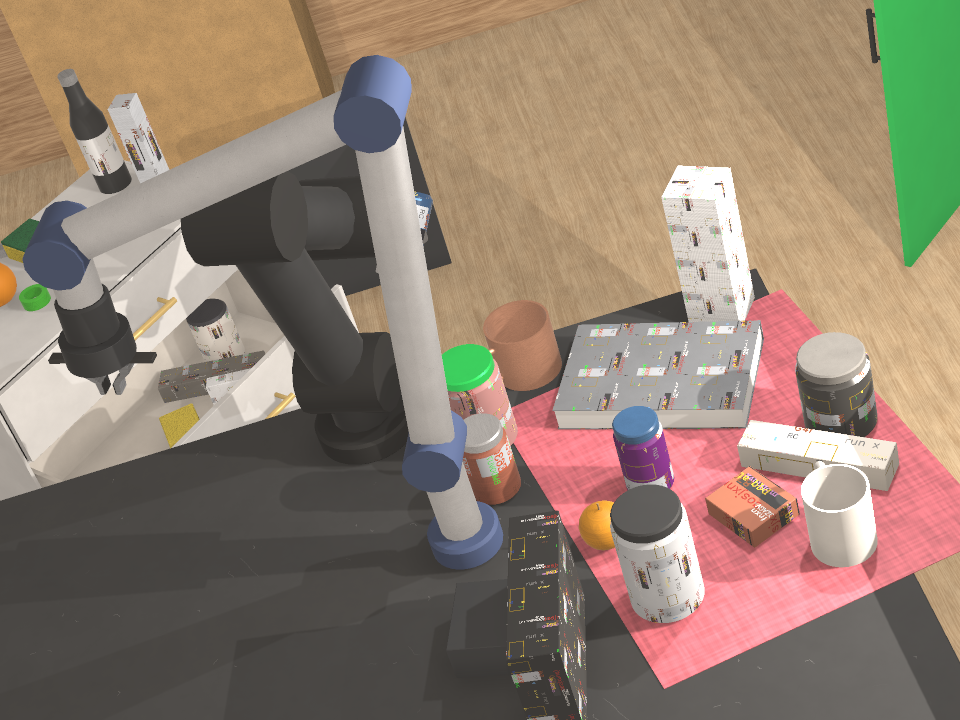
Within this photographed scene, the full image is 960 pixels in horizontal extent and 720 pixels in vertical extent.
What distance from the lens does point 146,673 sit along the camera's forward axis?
2.229m

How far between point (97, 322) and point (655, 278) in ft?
6.468

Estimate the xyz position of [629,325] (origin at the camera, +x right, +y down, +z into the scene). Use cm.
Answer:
(20.1, -4.6, 245.1)

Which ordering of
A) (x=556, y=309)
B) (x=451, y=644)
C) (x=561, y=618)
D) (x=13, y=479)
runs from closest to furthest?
(x=561, y=618) < (x=451, y=644) < (x=13, y=479) < (x=556, y=309)

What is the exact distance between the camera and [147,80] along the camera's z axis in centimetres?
401.7

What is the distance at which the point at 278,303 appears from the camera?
2203 mm

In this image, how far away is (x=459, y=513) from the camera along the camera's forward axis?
219.3 cm

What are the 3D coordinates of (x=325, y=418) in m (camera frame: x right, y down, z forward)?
(-0.209, 0.079, 2.459)

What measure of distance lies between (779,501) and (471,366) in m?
0.427

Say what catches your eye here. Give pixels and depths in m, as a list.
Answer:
- box (708, 244): 2.358 m

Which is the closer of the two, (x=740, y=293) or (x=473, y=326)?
(x=740, y=293)

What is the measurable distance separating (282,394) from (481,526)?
2.812 feet

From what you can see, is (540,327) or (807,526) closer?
(807,526)

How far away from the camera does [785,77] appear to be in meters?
4.310

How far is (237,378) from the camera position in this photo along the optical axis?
306.6 cm

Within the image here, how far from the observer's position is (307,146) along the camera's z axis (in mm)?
1855

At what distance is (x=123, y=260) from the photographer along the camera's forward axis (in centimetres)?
301.7

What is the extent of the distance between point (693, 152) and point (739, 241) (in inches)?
70.86
